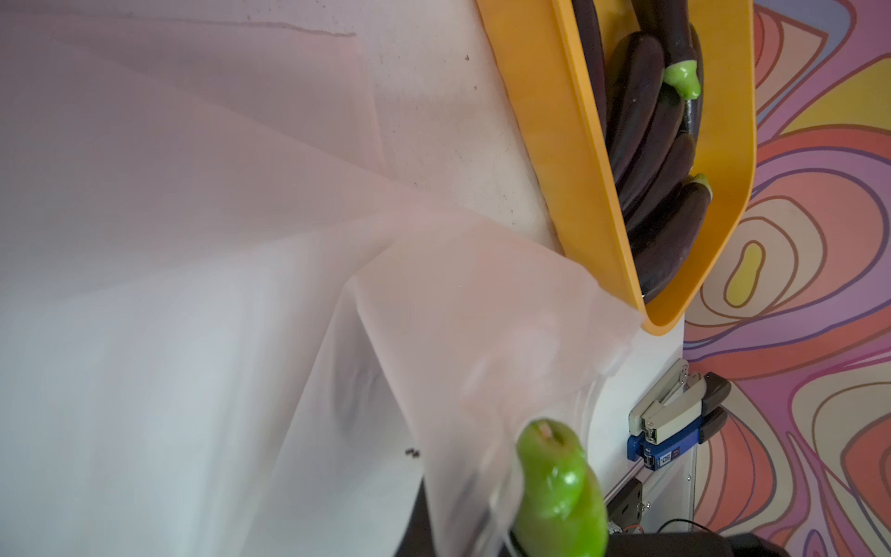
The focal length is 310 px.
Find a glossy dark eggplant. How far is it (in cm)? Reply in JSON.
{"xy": [660, 134], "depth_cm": 27.5}
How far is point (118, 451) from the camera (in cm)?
12.8
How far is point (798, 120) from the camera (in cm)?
36.9
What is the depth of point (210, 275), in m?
0.136
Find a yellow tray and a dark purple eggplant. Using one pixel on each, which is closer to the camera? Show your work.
Yellow tray: pixel (530, 28), depth ≈ 17.5 cm
Dark purple eggplant: pixel (635, 62), depth ≈ 25.7 cm
Compare the depths: 17.5 < 25.7
Closer: yellow tray
